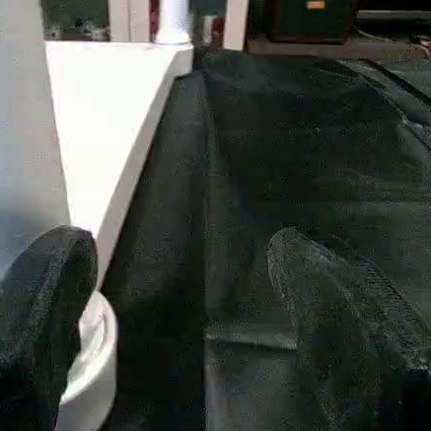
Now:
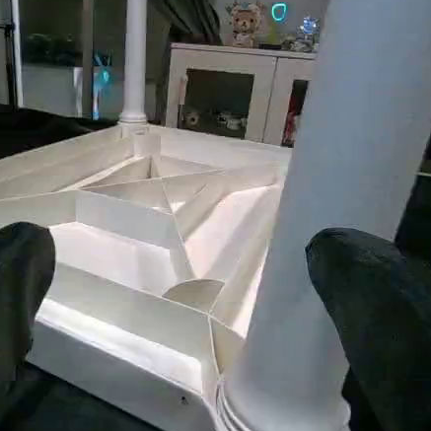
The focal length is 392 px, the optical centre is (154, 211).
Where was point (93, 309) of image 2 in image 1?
out of view
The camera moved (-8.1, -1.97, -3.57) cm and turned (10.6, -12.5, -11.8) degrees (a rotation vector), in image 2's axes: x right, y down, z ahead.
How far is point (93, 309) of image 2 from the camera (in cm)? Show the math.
Match in image 1: out of view, so can't triangulate
Estimated depth: about 22.8 cm
